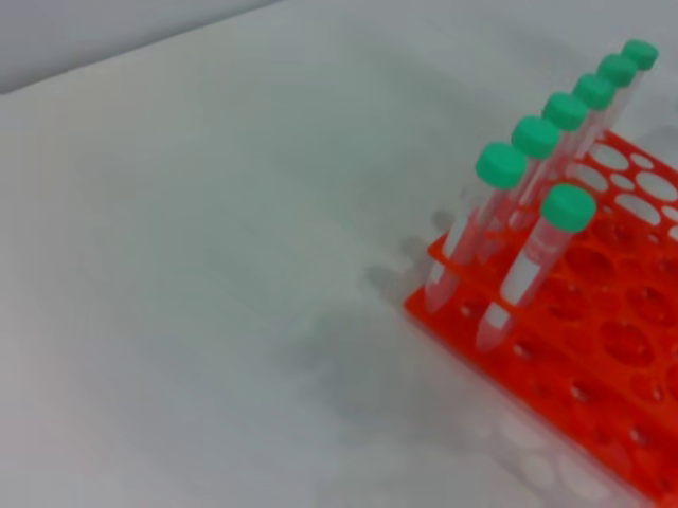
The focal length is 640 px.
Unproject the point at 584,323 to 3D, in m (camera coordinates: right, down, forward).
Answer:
(0.122, 0.032, 0.314)

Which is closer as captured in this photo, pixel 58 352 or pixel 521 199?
pixel 58 352

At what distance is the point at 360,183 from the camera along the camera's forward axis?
17.18 inches

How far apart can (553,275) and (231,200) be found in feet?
0.634

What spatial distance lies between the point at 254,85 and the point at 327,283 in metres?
0.196

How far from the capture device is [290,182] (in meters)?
0.423

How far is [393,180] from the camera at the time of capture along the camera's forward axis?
44.6cm

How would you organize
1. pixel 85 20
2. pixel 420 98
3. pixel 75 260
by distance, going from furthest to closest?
pixel 420 98 > pixel 85 20 > pixel 75 260

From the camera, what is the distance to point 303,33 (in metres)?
0.557

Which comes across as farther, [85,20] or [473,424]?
[85,20]

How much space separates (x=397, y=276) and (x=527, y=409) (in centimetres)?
10.3

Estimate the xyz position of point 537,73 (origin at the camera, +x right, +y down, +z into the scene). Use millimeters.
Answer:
(188, -169, 597)

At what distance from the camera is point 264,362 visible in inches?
12.79

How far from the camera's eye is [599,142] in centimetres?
43.1

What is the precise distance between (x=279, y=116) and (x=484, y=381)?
24.1cm

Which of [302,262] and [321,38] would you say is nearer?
[302,262]

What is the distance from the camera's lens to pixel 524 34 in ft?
2.128

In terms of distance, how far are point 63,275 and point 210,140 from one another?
0.474 ft

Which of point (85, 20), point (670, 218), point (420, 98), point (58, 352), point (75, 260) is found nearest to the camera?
point (58, 352)

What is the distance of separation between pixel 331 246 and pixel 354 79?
0.631ft

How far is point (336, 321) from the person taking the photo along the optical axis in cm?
35.2

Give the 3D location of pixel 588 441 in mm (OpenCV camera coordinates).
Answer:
(127, 92, 323)

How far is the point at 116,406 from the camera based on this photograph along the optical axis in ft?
0.962
